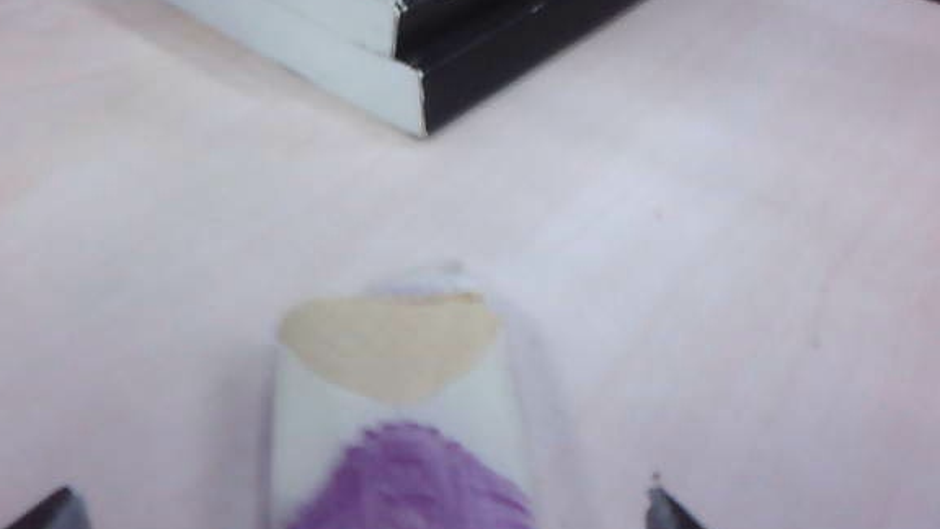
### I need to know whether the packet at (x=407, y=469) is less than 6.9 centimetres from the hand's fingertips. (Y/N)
Y

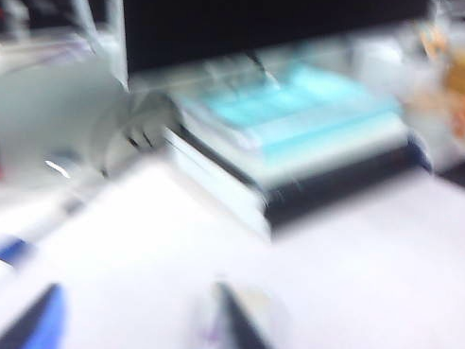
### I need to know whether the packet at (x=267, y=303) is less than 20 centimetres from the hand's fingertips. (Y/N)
N

